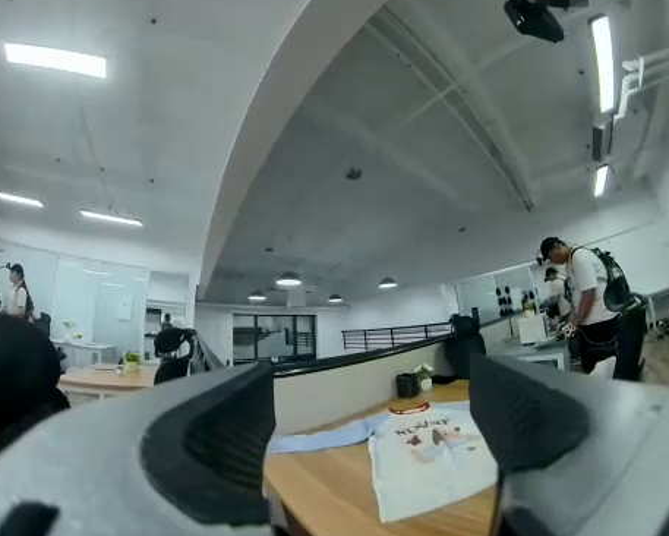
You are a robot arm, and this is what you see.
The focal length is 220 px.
Q1. How far apart, point to point, are the surface at <422, 160> and the surface at <316, 191>? I need it in meters.
A1. 1.9m.

Q2. what's the real distance the surface at <533, 355> to the surface at <375, 94>
I need it in meters.
A2. 3.2m.

Q3. How far off is the surface at <376, 82> from whoever took this picture? I need it in meters.
A3. 2.0m.

